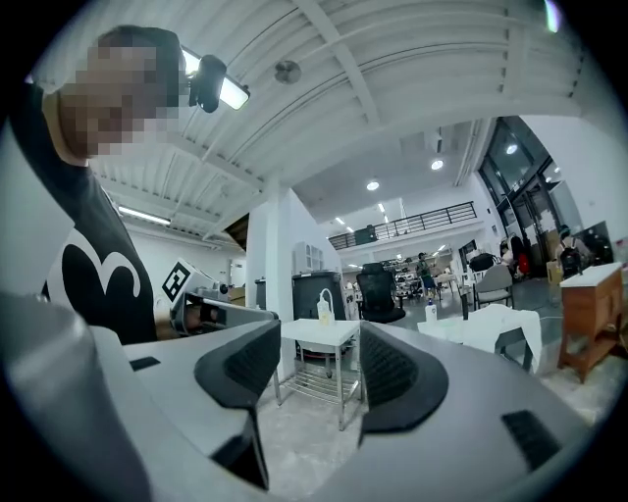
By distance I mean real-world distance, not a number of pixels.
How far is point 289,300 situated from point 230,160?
2139mm

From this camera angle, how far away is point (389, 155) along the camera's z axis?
5238mm

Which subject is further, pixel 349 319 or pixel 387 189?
pixel 387 189

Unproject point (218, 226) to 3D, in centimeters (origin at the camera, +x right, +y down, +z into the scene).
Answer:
(-232.8, -53.9, 313.9)

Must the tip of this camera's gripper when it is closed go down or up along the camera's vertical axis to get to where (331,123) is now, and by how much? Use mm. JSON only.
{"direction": "up", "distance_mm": 1557}

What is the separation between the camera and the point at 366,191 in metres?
7.23

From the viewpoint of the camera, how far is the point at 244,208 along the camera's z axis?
2.58m

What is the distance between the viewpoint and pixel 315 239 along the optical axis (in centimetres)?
435.5

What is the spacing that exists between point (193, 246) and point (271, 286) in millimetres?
3874

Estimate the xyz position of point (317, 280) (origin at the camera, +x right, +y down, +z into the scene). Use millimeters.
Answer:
(19, 376, 1739)

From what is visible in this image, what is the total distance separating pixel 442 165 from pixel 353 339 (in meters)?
7.30

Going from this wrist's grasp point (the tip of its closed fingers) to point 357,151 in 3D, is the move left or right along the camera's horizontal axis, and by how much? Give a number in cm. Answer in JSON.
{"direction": "right", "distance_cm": 52.3}

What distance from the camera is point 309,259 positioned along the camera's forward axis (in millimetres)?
3404

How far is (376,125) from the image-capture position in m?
1.31

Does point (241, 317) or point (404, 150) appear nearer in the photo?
point (241, 317)

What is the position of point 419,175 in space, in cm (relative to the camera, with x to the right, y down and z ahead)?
(507.5, -365.7, 591.4)

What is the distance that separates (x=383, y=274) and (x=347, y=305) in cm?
73.6

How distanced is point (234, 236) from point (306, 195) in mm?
5217

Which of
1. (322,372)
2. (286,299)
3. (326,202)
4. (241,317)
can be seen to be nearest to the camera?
(241,317)

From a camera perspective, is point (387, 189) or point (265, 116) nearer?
point (265, 116)

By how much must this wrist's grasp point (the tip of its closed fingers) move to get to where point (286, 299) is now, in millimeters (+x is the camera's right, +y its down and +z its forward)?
(-340, 532, 1549)

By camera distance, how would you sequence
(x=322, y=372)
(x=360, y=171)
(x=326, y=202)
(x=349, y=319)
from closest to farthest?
(x=322, y=372) < (x=349, y=319) < (x=360, y=171) < (x=326, y=202)

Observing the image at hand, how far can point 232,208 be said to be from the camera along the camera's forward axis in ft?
8.93

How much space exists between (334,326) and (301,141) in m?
2.16

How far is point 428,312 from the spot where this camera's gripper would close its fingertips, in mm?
1148

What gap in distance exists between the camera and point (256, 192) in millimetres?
2254

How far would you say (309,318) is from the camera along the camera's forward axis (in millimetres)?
1639
